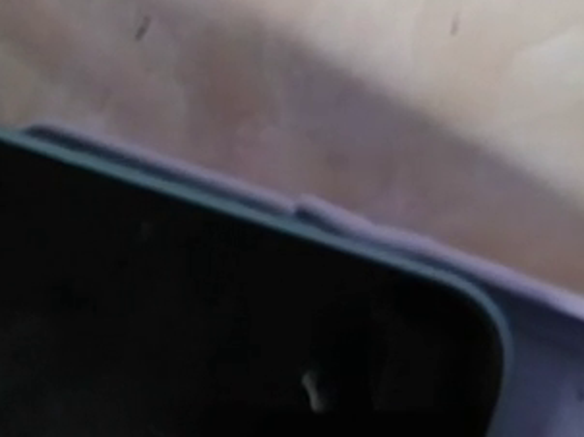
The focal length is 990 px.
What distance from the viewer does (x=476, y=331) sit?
0.412ft

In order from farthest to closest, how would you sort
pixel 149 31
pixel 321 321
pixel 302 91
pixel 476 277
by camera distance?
1. pixel 149 31
2. pixel 302 91
3. pixel 476 277
4. pixel 321 321

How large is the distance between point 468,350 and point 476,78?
5.4cm

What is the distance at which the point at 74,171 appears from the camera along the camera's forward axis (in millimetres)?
134

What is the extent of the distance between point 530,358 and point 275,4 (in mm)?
86

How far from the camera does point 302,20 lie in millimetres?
183

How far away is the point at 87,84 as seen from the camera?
213 mm

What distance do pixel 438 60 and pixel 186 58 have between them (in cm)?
5.7

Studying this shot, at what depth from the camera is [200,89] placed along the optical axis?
194mm

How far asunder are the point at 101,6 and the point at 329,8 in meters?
0.06

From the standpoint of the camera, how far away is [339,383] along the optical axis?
127 mm

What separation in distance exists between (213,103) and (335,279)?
0.07 m

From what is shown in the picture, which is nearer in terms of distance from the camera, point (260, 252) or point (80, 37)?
point (260, 252)

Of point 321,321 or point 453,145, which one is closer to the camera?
point 321,321

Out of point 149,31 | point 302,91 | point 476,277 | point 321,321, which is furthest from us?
point 149,31

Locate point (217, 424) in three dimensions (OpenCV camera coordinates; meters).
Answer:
(-0.010, 0.027, 0.130)

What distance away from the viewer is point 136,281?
13.2 centimetres

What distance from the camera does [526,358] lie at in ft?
0.47

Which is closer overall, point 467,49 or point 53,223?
point 53,223

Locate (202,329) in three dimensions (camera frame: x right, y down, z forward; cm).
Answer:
(-1.2, 1.5, 13.0)

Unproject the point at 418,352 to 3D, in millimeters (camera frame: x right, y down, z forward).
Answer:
(16, 17, 126)

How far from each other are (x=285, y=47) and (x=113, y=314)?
0.07 m

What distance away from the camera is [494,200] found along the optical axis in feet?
0.51
